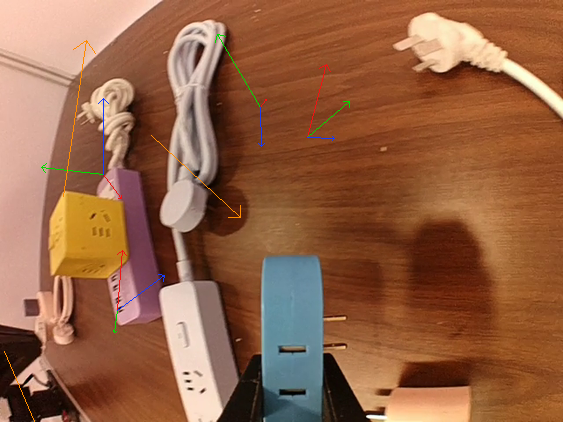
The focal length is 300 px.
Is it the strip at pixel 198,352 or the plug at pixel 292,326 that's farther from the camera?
The strip

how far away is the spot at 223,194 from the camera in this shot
22.6 centimeters

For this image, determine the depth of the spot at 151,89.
31.5 centimeters

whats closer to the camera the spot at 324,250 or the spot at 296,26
The spot at 324,250

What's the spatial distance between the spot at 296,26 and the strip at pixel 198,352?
25.7 centimeters

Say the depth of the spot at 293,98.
20.2 centimeters

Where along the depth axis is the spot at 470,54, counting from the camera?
12.6 centimeters

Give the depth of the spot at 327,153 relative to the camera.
18.3 centimeters

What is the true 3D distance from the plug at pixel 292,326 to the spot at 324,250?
10.5 centimeters

